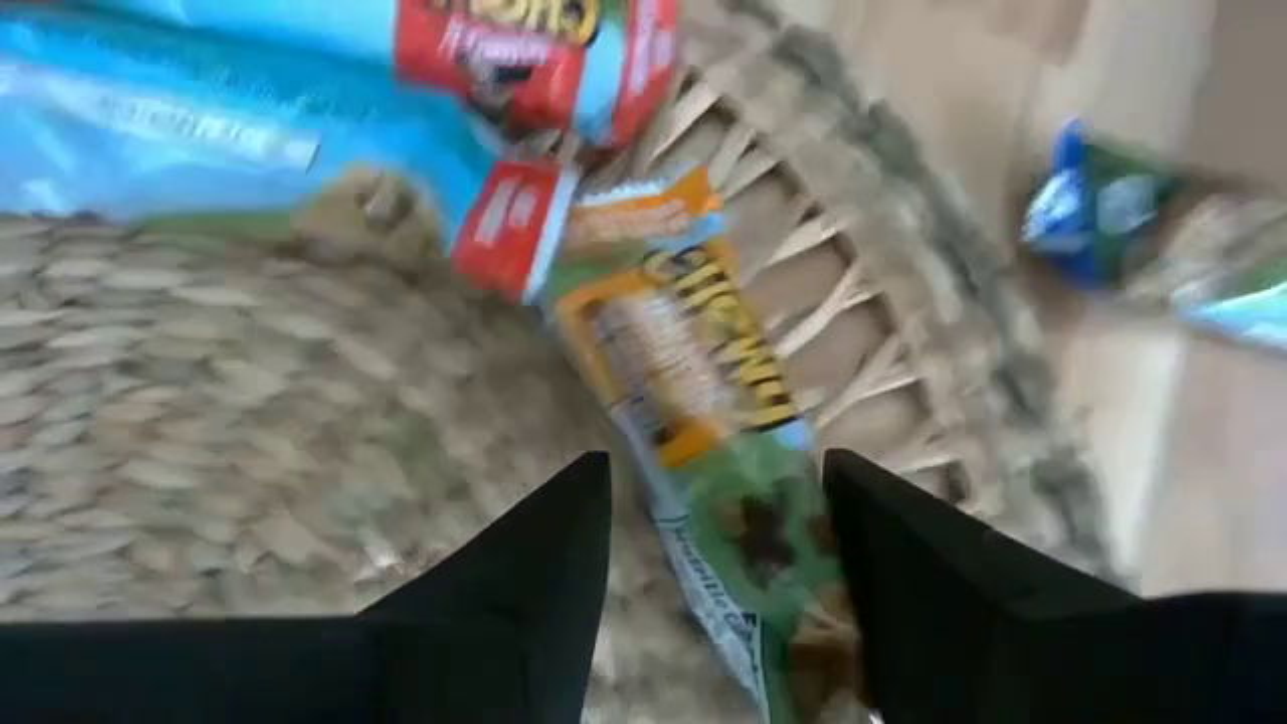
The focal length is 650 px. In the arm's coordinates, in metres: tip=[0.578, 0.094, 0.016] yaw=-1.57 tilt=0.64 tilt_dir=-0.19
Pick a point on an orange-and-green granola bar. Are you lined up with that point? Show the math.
Orange-and-green granola bar: pixel (692, 403)
Going straight down, the gripper lands at: (721, 473)
Error right in the picture: about -0.008 m
Error up in the picture: about 0.008 m
Picture right, in the arm's axes = (cos(yaw), sin(yaw)) = (cos(-1.57), sin(-1.57)) = (0.001, -1.000)
Picture up, in the arm's axes = (-sin(yaw), cos(yaw)) = (1.000, 0.001)
Move = error right * picture right + error up * picture up = -0.008 * (0.001, -1.000) + 0.008 * (1.000, 0.001) = (0.008, 0.008) m
Target = tip + move = (0.578, 0.094) + (0.008, 0.008) = (0.586, 0.102) m
Distance to move = sqrt(0.008^2 + 0.008^2) = 0.011 m
Lined up (within 0.02 m)? 0.011 < 0.02, so yes
